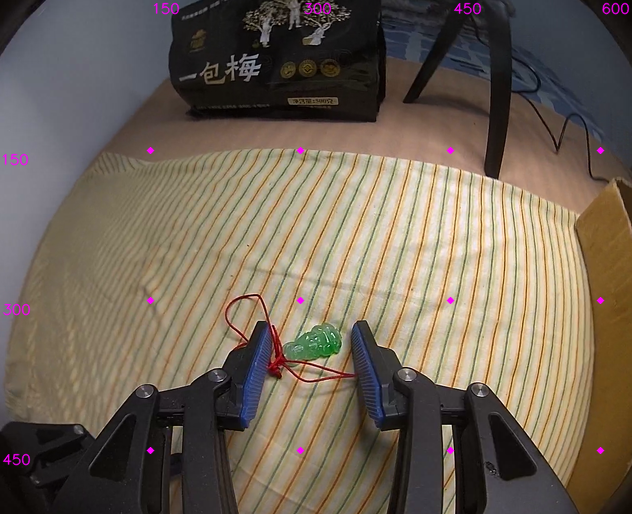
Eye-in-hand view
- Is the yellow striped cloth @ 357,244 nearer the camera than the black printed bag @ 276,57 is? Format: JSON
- {"result": true}
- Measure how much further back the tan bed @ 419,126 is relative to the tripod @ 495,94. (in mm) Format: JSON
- {"result_mm": 71}
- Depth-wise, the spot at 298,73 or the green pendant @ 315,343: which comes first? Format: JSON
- {"result": "green pendant @ 315,343"}
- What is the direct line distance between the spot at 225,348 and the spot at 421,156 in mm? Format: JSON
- {"result_mm": 191}
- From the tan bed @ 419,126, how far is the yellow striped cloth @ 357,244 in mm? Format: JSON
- {"result_mm": 145}
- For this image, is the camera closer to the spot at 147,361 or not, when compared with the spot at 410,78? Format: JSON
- {"result": true}
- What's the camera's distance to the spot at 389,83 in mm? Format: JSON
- {"result_mm": 244}
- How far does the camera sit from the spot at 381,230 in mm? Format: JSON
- {"result_mm": 142}
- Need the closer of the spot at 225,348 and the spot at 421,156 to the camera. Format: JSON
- {"result": "spot at 225,348"}
